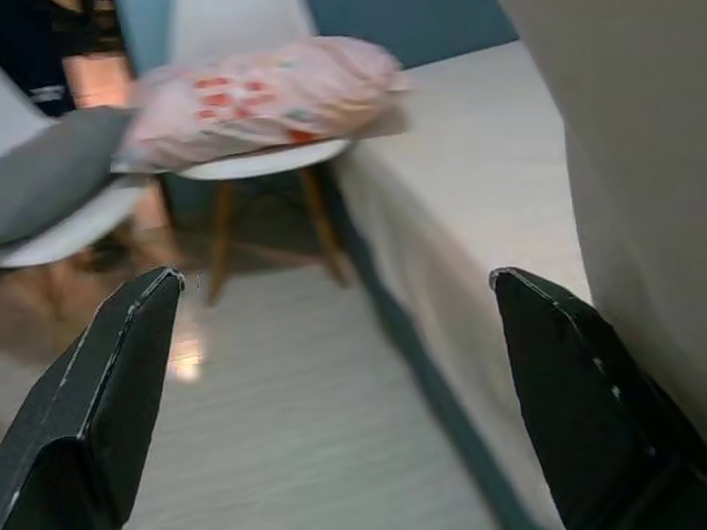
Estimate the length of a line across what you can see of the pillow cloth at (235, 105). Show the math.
Actual size ≈ 56.2 cm
Edges: (133, 126), (400, 72)
Size in pixels = √((400 − 133)² + (126 − 72)²) = 272 px
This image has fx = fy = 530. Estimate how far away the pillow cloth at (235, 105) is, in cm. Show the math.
Depth = focal length × actual size / size in pixels = 530 × 56.2 / 272 = 109.5 cm
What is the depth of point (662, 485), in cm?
6.4
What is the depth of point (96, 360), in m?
0.075
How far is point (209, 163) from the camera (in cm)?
114.8
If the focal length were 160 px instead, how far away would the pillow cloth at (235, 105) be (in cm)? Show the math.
Depth = focal length × actual size / size in pixels = 160 × 56.2 / 272 = 33.1 cm
